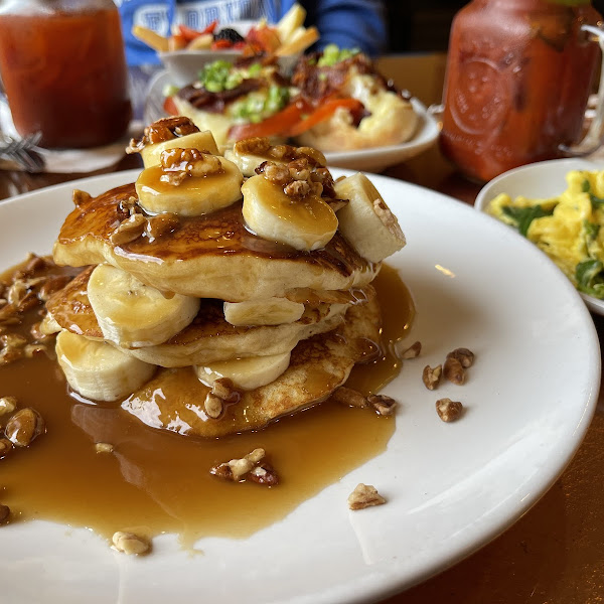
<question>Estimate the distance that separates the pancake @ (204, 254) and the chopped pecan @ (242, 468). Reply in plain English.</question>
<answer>About 2.8 inches, straight-line.</answer>
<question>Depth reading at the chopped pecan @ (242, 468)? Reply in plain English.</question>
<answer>I'd estimate 11.3 inches.</answer>
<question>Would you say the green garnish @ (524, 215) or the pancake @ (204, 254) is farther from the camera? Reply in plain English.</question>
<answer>The green garnish, it's more distant.</answer>
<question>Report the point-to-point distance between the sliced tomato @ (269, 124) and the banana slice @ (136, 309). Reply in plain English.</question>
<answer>approx 9.4 inches</answer>
